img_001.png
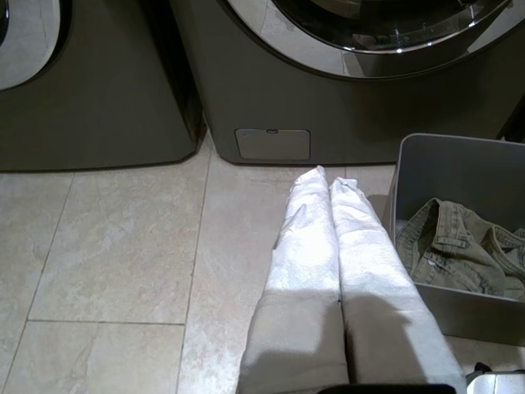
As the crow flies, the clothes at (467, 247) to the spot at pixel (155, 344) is 62.5 cm.
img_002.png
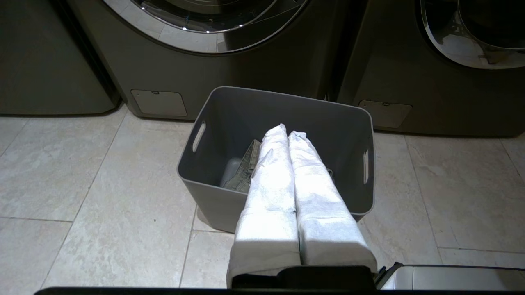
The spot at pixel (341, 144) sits 68.7 cm from the camera.
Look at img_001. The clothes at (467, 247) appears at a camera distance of 72.4 cm.
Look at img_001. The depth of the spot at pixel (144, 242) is 92.2 cm.
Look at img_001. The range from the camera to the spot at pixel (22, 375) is 80.6 cm.
